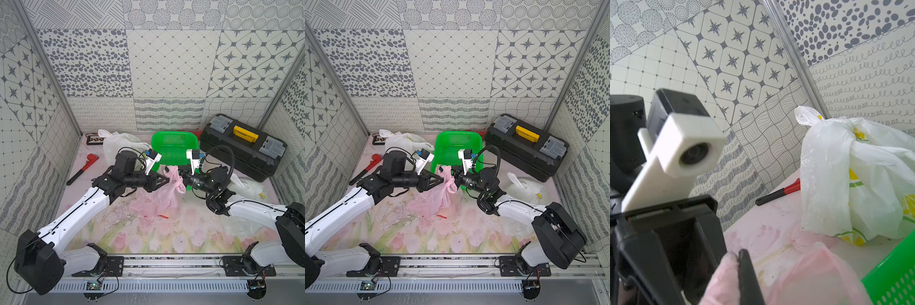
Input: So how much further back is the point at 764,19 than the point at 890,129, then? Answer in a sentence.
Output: The extra depth of the point at 764,19 over the point at 890,129 is 28.9 cm.
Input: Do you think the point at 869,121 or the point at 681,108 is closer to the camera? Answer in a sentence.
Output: Comparing the point at 869,121 and the point at 681,108, the smaller distance from the camera belongs to the point at 681,108.
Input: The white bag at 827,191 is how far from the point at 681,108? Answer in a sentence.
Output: The real-world distance between the point at 681,108 and the white bag at 827,191 is approximately 31.8 cm.
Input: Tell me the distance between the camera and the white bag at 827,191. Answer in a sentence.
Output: Looking through the camera, the white bag at 827,191 is about 36.4 cm away.
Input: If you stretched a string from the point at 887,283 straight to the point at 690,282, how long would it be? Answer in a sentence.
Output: The estimated distance from the point at 690,282 to the point at 887,283 is 21.8 cm.
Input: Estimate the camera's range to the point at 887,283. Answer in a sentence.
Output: The z-distance from the camera to the point at 887,283 is 23.8 cm.
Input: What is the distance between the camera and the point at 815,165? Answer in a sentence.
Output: Seen from the camera, the point at 815,165 lies at a depth of 38.3 cm.
